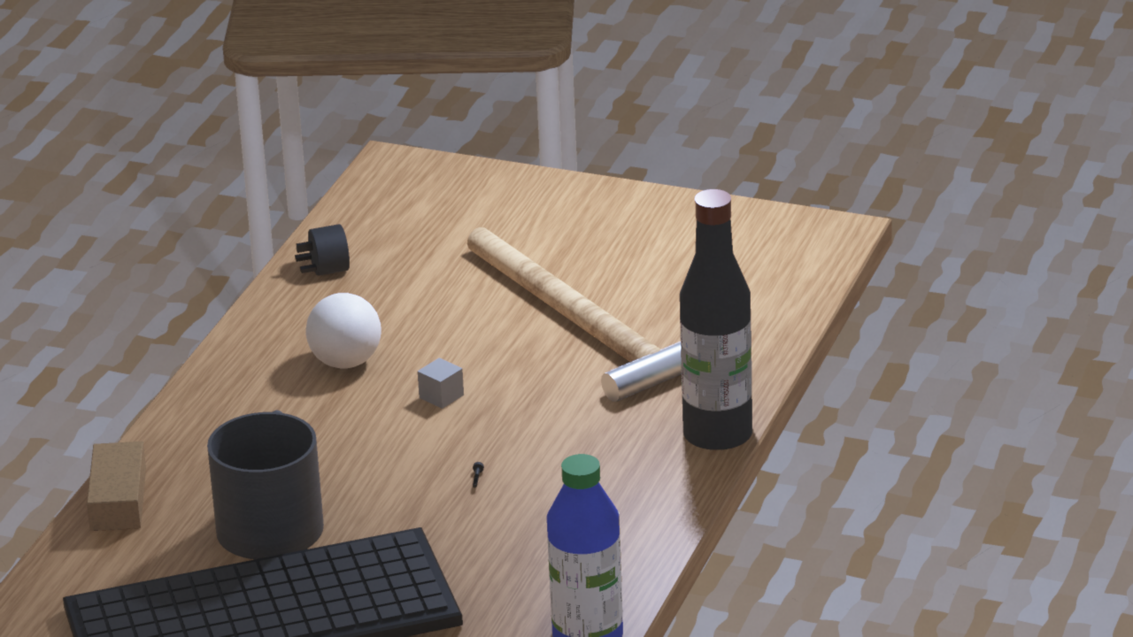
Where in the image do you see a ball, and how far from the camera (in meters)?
[342, 330], 3.421 meters

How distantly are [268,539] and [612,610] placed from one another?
31.2 cm

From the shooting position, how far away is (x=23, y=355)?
203.83 inches

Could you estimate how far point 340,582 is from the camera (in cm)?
316.0

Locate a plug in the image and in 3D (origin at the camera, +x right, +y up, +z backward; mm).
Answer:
[325, 250], at (-221, 62, -3577)

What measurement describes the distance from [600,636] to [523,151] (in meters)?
2.566

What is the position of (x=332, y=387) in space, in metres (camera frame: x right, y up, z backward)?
(-0.207, -0.061, -3.438)

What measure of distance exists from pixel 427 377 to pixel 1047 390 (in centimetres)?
177.6

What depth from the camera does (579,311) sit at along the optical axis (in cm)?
349.0

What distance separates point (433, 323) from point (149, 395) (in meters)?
1.618

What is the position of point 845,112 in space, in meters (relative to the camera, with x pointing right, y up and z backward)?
(0.406, 0.299, -5.662)

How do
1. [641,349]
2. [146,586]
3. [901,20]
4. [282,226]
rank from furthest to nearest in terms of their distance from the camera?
[901,20] → [282,226] → [641,349] → [146,586]

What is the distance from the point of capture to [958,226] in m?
5.374

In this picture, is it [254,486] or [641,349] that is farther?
[641,349]

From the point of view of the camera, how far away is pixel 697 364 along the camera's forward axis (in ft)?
10.796

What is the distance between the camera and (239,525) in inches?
126.10

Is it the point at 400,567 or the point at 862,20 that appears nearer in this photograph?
the point at 400,567

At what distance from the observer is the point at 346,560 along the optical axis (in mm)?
3181

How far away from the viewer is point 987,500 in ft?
15.761
